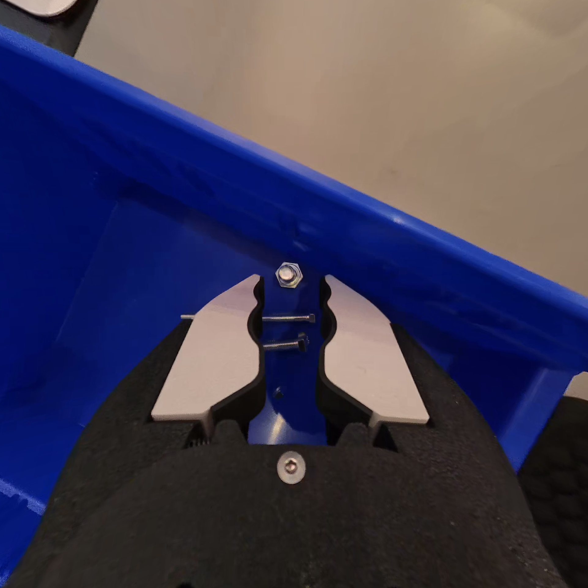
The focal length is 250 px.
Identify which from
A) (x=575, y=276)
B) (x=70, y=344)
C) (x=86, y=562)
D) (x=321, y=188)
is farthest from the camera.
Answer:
(x=70, y=344)

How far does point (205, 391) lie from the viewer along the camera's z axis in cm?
6.8

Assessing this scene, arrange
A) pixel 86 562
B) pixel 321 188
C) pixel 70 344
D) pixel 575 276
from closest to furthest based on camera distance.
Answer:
1. pixel 86 562
2. pixel 321 188
3. pixel 575 276
4. pixel 70 344

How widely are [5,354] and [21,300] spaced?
0.128 feet

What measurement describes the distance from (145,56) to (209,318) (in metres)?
0.209

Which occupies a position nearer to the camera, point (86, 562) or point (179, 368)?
point (86, 562)

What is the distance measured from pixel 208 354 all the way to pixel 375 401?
52 millimetres

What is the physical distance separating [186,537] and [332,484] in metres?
0.026

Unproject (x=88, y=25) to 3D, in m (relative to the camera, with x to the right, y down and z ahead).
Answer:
(-0.148, -0.193, 0.178)

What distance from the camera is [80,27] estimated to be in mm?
178

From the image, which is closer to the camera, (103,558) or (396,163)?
(103,558)

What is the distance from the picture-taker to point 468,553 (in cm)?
4.0

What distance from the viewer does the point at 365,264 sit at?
112mm

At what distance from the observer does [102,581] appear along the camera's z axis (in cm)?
3.6

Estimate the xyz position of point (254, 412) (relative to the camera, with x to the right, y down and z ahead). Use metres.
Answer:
(-0.012, 0.036, 0.075)

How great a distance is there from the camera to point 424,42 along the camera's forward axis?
162 millimetres

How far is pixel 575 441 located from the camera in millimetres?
147

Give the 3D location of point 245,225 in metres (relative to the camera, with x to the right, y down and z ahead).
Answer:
(-0.030, -0.042, 0.149)

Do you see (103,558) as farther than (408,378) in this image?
No

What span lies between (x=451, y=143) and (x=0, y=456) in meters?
0.340

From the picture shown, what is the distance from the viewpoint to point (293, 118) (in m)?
0.170

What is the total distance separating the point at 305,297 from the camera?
171 millimetres

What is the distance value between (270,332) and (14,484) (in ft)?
0.541
